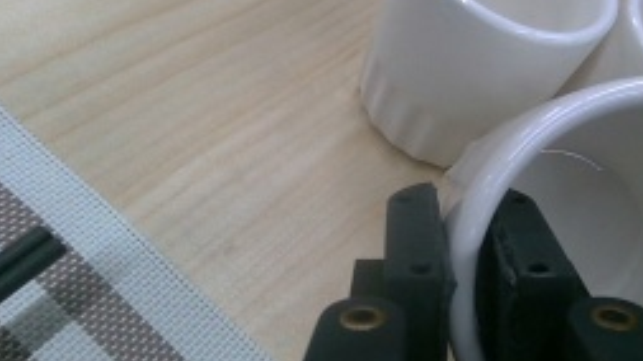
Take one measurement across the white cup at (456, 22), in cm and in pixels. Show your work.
Actual span: about 5.7 cm
Endpoints: (387, 1), (581, 61)
Span in the image = sqrt((581 - 387)^2 + (61 - 1)^2) = 203 px
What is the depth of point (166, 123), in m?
0.170
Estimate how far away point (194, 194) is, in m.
0.162
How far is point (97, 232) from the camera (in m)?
0.148
